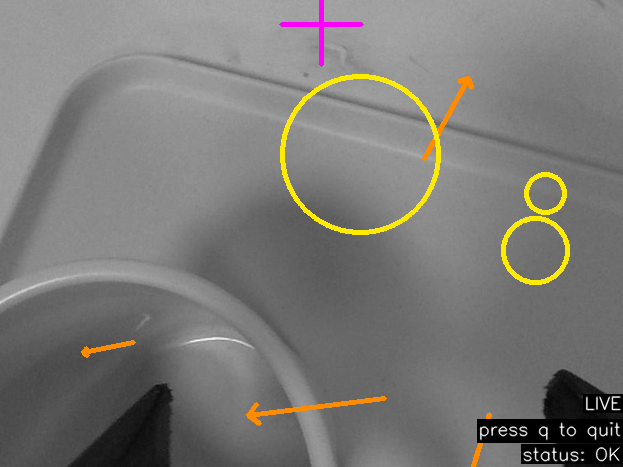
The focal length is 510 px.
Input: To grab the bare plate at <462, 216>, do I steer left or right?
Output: Pretty sure it's right.
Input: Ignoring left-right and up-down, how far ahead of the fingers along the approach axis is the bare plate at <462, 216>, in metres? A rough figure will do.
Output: Close to 0.09 metres.
